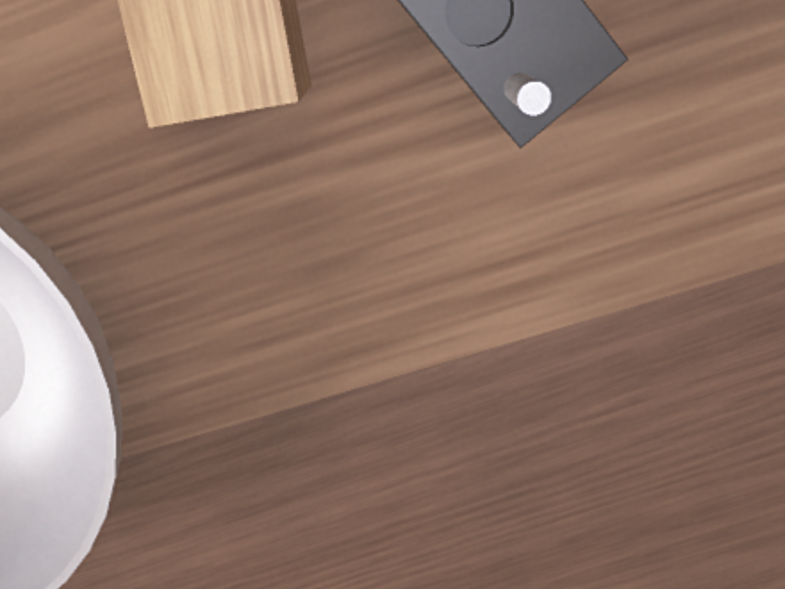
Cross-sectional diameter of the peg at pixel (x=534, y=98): 0.9 cm
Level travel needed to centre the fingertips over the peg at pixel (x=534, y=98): 7.8 cm
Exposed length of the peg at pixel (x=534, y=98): 2.8 cm
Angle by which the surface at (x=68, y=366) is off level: 35 deg
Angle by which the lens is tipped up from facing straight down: 19 deg
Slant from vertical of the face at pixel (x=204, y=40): 90 deg
